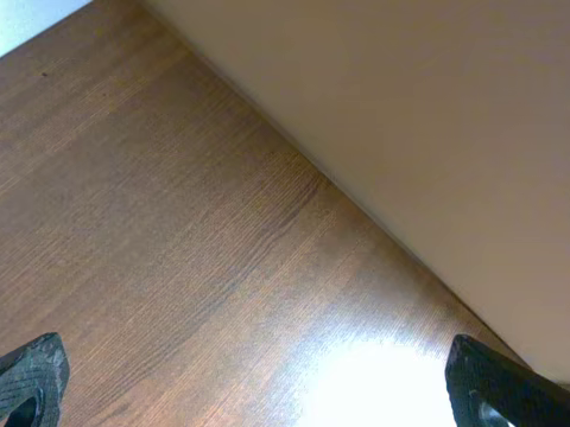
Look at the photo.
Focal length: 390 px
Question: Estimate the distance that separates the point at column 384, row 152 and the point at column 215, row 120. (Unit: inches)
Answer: 9.0

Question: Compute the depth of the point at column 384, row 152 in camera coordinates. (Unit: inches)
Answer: 17.3

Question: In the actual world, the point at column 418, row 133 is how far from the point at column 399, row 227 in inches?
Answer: 6.4

